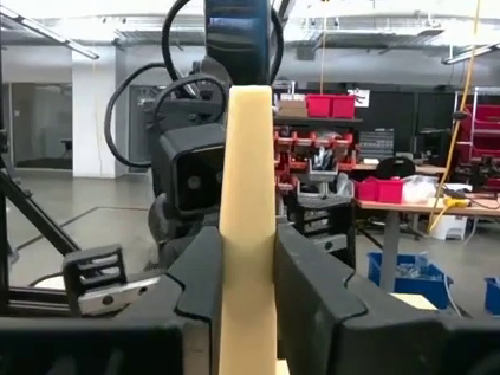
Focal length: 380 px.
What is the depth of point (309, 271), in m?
0.075
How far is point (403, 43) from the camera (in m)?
4.397
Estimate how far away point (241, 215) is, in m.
0.101
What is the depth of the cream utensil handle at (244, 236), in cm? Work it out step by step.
True size ≈ 1.4 cm
Opposite edges: (221, 236), (274, 236)
Apparent size = 274 − 221 = 53 px
Distance from the camera = focal length × true size ÷ apparent size = 380 × 1.4 ÷ 53 = 10.0 cm
